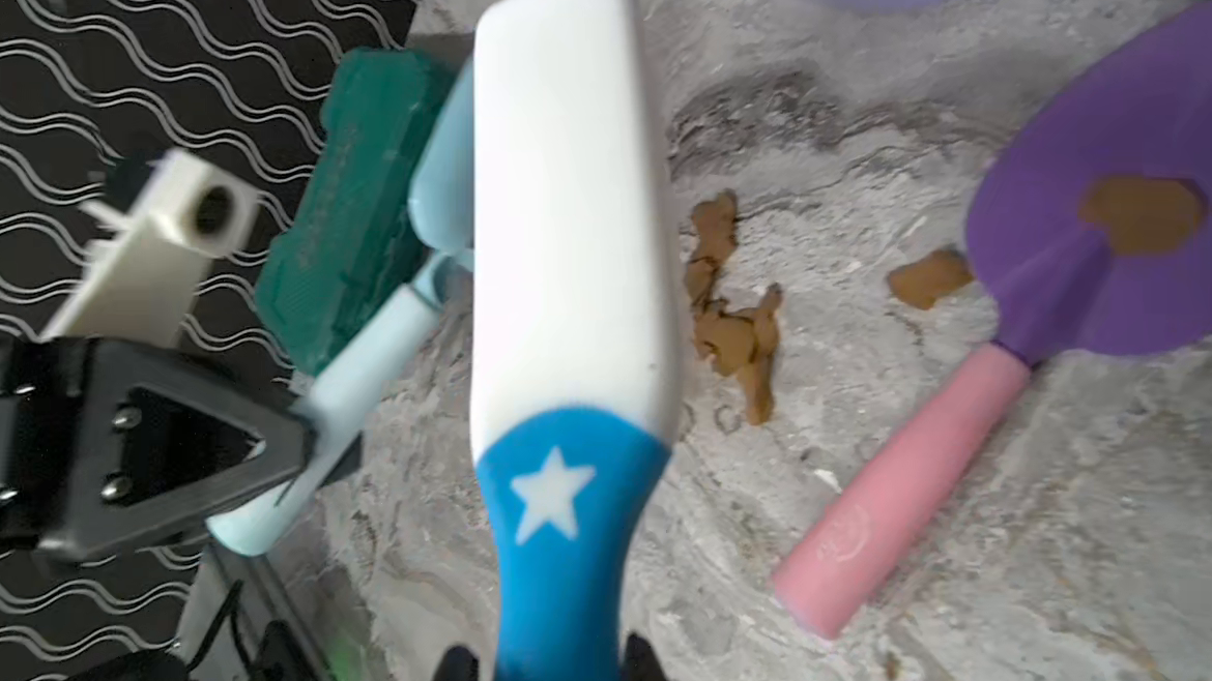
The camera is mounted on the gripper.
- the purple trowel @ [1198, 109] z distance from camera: 20.0 cm
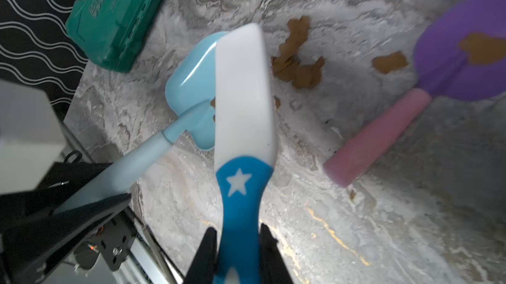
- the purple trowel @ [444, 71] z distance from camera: 17.7 cm
